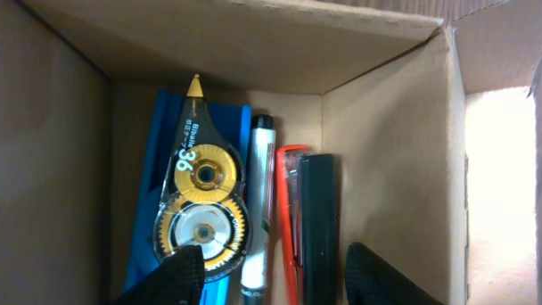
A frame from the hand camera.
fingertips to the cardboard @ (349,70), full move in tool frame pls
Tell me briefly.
It's 0.038m to the right, 0.052m up and 0.076m forward.
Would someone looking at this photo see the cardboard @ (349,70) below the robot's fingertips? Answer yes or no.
No.
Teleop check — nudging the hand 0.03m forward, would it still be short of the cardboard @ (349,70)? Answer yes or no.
Yes.
